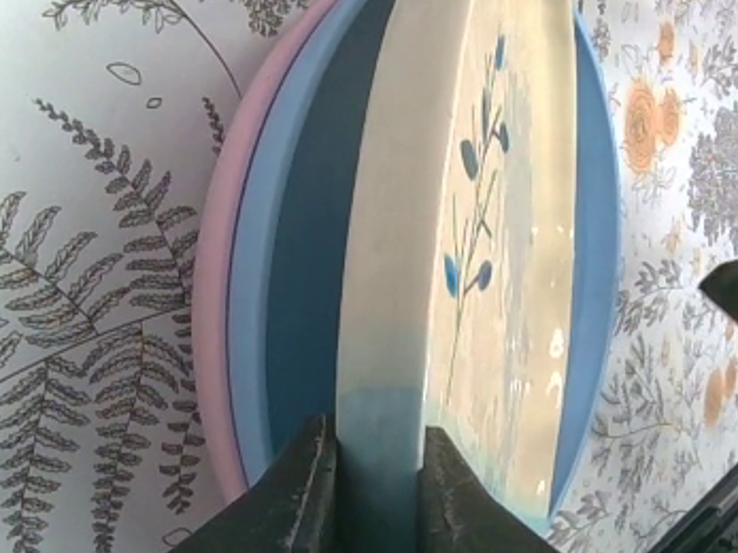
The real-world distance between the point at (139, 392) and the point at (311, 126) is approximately 73 millimetres.
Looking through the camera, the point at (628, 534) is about 437 millimetres away.
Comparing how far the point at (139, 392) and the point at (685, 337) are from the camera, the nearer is the point at (139, 392).
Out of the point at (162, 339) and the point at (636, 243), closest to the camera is the point at (162, 339).
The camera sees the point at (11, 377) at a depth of 167 millimetres.
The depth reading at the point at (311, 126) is 169 millimetres.
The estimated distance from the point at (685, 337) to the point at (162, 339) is 380 millimetres.
